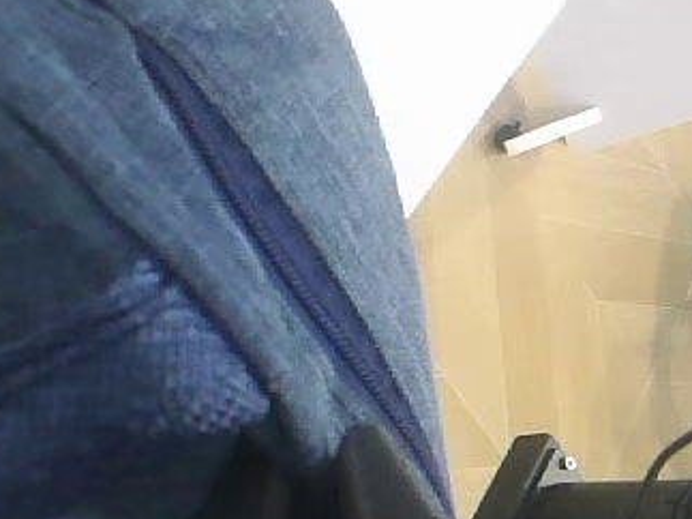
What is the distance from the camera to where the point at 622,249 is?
2199mm

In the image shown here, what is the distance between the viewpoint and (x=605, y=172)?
7.234 feet

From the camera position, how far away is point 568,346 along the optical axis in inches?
78.77

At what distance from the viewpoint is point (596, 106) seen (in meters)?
1.928

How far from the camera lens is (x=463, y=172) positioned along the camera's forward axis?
1863 mm

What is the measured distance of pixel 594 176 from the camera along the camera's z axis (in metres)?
2.167

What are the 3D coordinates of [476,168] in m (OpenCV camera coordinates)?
(0.233, -0.163, 1.890)

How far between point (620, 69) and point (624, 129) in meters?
0.135

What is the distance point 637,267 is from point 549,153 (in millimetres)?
346

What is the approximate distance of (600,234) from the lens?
7.052 ft

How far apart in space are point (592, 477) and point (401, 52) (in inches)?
59.43

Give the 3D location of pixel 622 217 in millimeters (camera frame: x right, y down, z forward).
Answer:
(573, -88, 2224)

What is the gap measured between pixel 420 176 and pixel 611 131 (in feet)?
4.685

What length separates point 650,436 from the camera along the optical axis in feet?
7.055

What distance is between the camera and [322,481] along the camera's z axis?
0.339 ft

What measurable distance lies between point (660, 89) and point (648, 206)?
498 mm

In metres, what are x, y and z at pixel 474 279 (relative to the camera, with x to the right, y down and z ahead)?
(0.221, 0.035, 1.830)

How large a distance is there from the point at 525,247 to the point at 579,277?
0.568 ft

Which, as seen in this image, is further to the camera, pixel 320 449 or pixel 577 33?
pixel 577 33
